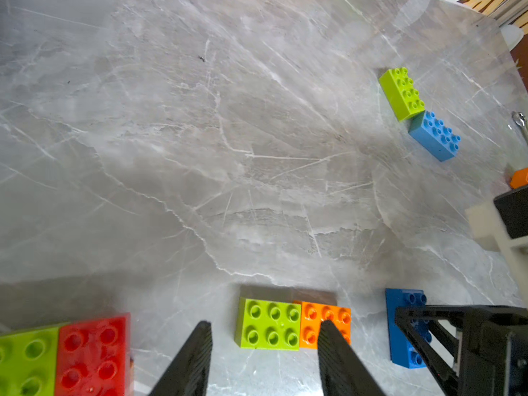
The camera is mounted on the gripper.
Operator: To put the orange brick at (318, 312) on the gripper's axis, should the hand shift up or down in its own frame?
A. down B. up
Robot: A.
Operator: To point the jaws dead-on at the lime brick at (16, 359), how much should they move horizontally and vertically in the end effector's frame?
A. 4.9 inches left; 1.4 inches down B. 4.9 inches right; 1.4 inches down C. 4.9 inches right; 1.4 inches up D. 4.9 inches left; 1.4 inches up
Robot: A.
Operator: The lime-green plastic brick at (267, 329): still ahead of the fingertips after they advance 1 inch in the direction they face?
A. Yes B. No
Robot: A.
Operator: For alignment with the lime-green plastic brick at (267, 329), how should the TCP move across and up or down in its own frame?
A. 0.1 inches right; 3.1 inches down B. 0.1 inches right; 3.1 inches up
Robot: A.
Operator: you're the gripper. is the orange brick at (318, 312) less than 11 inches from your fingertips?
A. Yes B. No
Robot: A.
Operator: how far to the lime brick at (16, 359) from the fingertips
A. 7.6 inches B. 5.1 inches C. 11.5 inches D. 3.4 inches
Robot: B.
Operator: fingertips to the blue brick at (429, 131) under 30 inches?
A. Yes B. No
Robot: A.
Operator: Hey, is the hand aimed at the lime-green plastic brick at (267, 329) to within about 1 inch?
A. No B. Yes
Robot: A.
